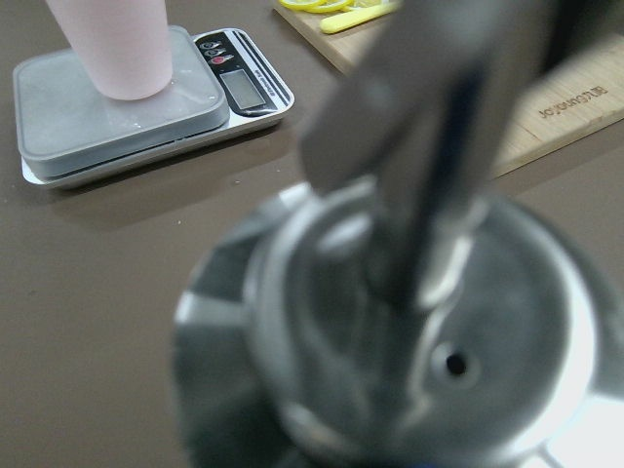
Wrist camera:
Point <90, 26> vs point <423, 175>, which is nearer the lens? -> Point <423, 175>.
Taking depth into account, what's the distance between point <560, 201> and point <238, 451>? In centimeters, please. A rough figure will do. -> 28 cm.
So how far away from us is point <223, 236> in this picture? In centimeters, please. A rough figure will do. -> 28 cm.
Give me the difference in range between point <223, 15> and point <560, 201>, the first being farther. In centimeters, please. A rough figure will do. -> 19 cm.
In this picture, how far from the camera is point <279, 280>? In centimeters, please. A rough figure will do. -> 15 cm.
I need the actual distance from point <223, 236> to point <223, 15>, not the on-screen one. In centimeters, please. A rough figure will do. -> 33 cm.
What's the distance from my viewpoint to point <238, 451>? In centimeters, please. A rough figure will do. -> 12 cm.
